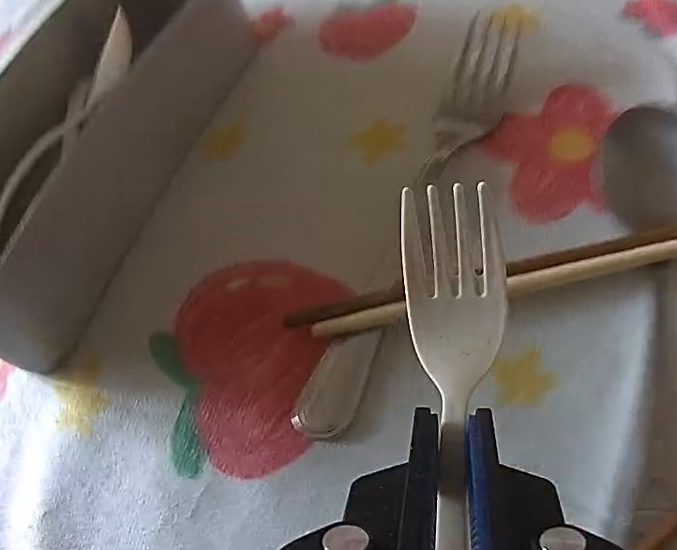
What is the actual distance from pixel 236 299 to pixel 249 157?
0.068m

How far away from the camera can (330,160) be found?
22.9 cm

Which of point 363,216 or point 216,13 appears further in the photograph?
point 216,13

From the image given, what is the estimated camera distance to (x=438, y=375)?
13.0cm

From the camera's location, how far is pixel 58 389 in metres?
0.218

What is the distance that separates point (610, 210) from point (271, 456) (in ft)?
0.460

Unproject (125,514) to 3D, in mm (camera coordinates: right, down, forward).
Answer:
(-79, 83, 183)

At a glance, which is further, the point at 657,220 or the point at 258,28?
the point at 258,28

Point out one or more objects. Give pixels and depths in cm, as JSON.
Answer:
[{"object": "cream plastic fork", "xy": [455, 300], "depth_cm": 14.2}, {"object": "round bowl", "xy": [660, 165], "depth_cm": 17.2}]

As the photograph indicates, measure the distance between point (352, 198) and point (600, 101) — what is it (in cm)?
10.6

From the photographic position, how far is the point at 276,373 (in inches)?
7.54

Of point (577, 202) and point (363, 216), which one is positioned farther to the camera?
point (363, 216)

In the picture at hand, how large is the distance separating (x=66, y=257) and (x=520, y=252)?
0.555ft

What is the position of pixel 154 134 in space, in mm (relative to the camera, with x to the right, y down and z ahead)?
(-81, -59, 234)

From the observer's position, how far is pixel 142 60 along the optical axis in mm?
217

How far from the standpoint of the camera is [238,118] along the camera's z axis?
260mm

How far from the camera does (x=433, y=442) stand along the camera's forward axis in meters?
0.107

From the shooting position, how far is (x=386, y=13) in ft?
0.884
